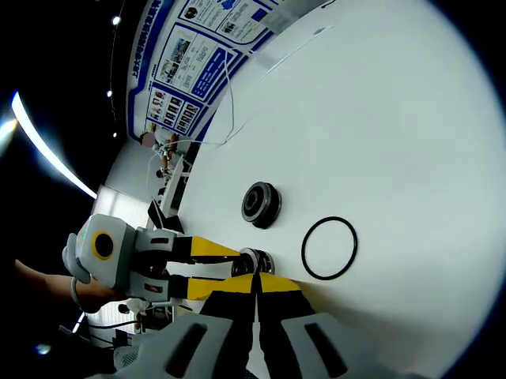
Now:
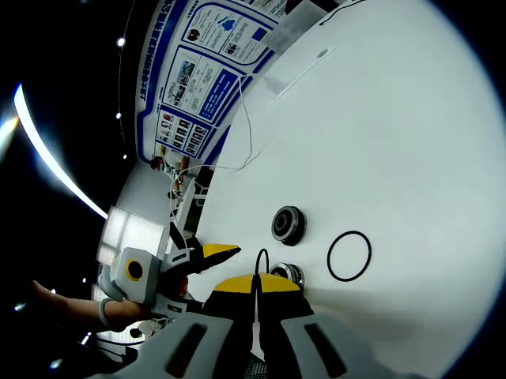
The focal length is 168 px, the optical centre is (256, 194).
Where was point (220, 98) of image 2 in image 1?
[213, 76]
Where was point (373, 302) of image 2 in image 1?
[353, 309]
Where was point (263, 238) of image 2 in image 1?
[234, 219]
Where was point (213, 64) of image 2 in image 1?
[209, 42]
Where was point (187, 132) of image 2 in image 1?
[179, 109]
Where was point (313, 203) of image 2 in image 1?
[290, 180]
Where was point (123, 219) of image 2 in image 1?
[112, 199]
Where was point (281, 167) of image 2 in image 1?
[261, 141]
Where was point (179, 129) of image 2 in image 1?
[170, 107]
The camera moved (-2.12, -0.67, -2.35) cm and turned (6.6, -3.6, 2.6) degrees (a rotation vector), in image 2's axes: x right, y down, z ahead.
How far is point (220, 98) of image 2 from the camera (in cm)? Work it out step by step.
Same point in image 1: (213, 76)
Lens distortion: too large to triangulate
Depth ~ 216.4 cm
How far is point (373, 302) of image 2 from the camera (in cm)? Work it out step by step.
Same point in image 1: (353, 309)
Lens distortion: too large to triangulate
Depth ~ 8.0 cm
